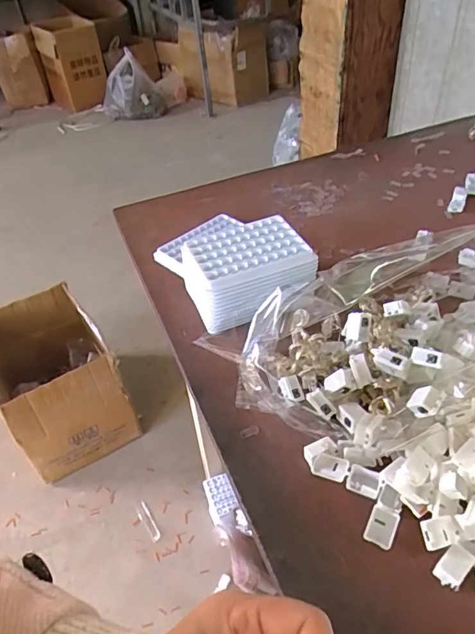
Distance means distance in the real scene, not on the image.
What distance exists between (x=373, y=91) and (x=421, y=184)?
0.762m

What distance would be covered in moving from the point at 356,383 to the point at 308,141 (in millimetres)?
1370

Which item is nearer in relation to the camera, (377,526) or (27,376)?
(377,526)

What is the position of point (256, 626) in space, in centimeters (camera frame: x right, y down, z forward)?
(0.8, 13.6, 20.5)

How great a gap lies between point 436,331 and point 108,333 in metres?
1.481

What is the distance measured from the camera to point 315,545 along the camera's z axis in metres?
0.349

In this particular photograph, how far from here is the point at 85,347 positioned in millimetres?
1160

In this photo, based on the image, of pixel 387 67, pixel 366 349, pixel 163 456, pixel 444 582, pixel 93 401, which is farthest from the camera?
pixel 387 67

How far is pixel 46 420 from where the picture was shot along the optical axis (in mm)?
1084

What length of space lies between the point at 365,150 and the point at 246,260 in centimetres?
45.1

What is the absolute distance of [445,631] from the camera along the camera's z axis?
1.009ft

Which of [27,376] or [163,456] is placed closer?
[163,456]

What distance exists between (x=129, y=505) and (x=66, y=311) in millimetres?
567

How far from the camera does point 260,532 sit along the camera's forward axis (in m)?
0.360

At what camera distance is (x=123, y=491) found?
3.829 feet

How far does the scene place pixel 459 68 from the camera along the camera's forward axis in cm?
112.8

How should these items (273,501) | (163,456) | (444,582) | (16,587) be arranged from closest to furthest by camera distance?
(16,587) < (444,582) < (273,501) < (163,456)

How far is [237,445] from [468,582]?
0.200 metres

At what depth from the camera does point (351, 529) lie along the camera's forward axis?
13.96 inches

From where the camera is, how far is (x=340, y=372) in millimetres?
421

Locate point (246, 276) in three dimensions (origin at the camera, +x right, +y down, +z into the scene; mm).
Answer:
(9, -43, 509)

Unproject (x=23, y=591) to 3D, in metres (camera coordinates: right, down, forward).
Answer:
(-0.126, 0.162, 0.273)
